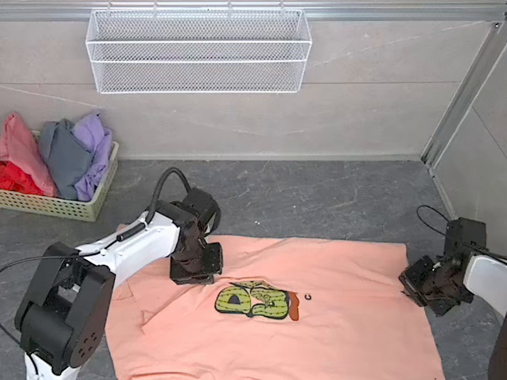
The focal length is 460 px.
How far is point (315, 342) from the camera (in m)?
0.916
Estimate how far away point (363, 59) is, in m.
1.035
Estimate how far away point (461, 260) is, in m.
0.715
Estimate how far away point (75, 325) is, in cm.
52.6
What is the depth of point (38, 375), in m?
0.569
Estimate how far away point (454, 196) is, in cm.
120.2
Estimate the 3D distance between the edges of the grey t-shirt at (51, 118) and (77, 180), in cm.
18.3
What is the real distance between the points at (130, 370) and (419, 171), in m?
0.922
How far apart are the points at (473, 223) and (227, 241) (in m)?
0.490
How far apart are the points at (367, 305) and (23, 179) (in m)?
0.791
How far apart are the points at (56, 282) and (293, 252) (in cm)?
60.5
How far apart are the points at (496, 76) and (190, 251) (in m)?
0.823
